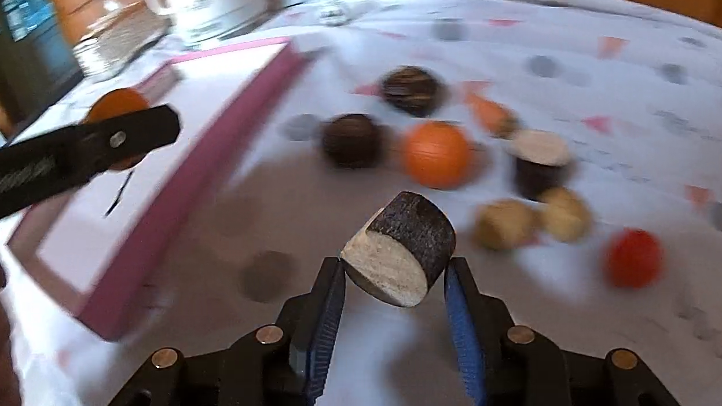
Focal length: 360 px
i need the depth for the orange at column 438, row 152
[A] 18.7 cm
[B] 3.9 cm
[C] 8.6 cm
A
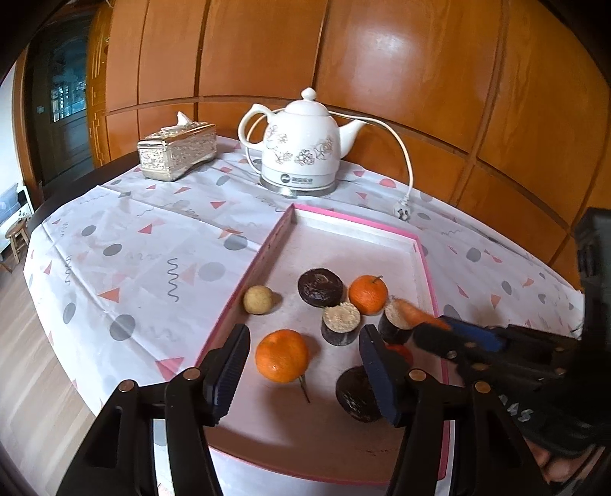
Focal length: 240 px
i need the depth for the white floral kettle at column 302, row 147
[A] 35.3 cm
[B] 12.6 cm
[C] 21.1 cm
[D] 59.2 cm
A
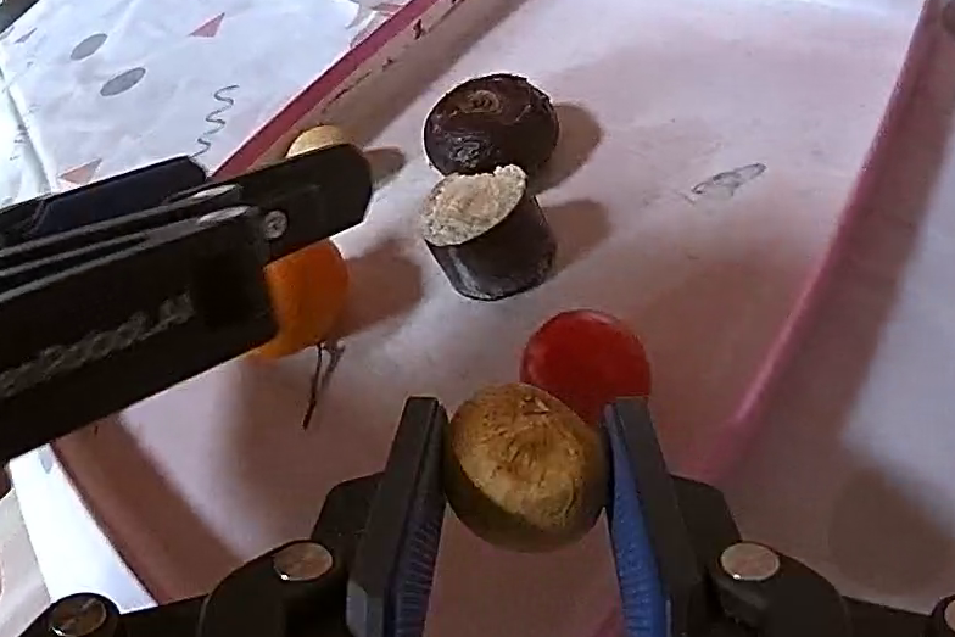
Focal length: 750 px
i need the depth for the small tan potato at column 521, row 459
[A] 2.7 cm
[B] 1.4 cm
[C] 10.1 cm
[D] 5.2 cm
C
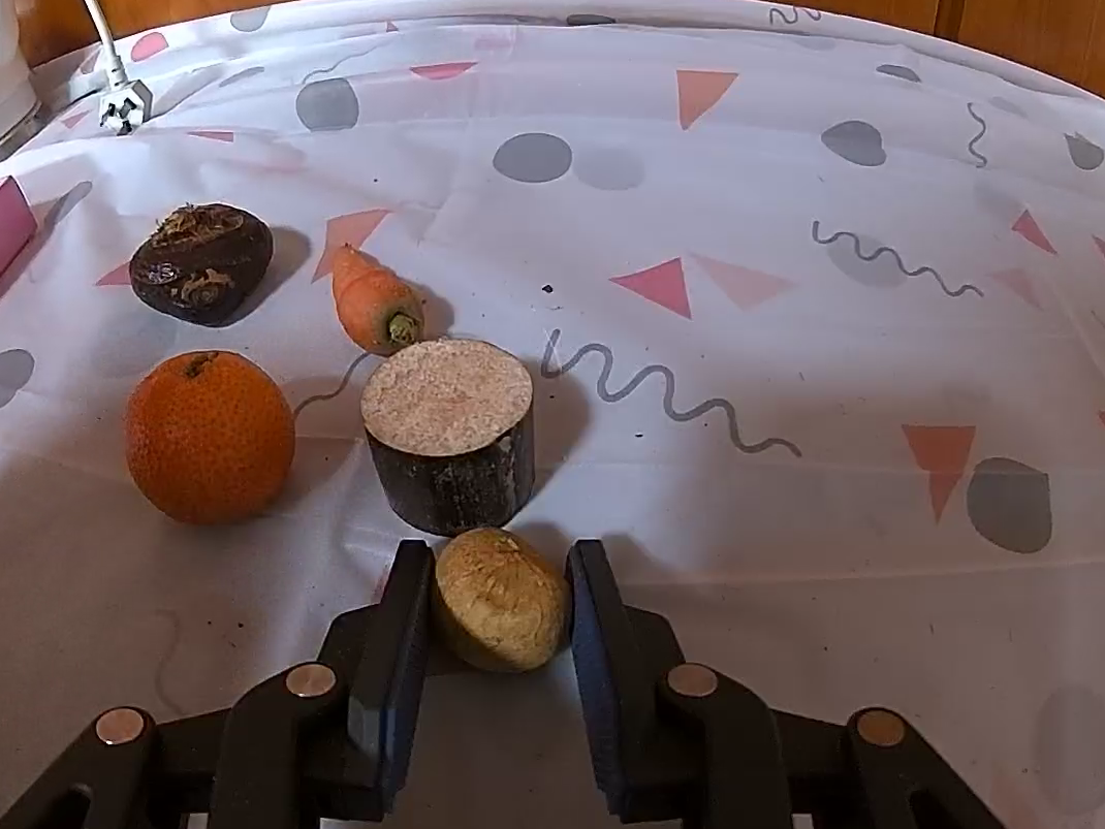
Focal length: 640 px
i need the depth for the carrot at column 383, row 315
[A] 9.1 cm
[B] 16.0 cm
B
